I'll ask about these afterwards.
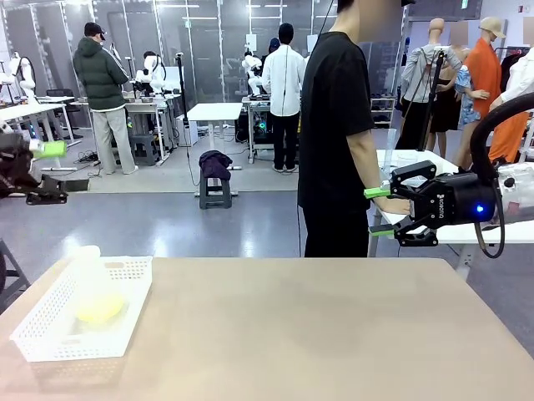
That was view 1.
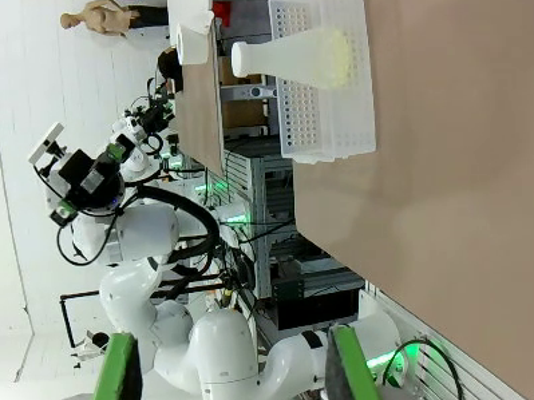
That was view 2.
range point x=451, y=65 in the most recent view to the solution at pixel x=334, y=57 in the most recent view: 20.8 cm
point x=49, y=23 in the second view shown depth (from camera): 404.6 cm
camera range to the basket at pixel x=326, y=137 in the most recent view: 70.4 cm
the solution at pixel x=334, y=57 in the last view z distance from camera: 67.4 cm
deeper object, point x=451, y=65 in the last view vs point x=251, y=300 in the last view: Point x=251, y=300 in the last view
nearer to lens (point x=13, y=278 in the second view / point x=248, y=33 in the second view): Point x=248, y=33 in the second view
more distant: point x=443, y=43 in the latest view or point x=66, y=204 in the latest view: Point x=66, y=204 in the latest view
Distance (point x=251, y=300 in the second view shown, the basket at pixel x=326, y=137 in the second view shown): 147.8 cm
